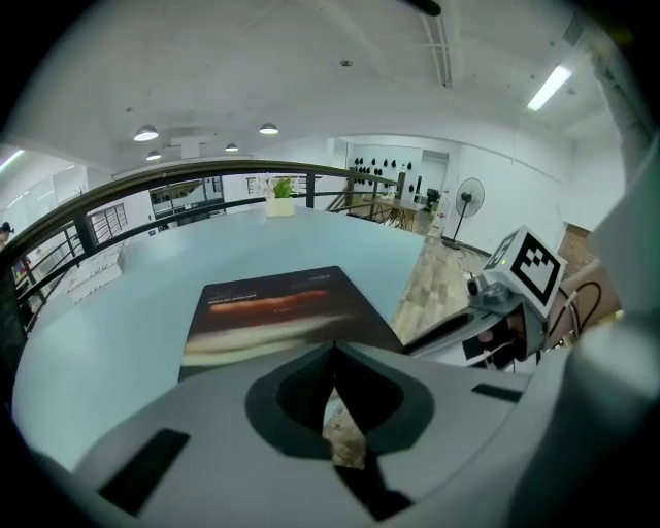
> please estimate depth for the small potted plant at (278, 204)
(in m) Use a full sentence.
The camera sees the small potted plant at (278, 204) at a depth of 0.579 m.
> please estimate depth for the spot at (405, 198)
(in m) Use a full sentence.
The camera sees the spot at (405, 198) at a depth of 4.758 m.
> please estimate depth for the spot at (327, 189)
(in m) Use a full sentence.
The camera sees the spot at (327, 189) at a depth of 3.625 m.
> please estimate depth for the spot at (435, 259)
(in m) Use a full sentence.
The camera sees the spot at (435, 259) at a depth of 2.346 m.
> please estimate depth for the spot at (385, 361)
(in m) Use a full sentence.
The camera sees the spot at (385, 361) at a depth of 0.073 m.
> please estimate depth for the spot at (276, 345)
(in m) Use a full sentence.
The camera sees the spot at (276, 345) at a depth of 0.145 m.
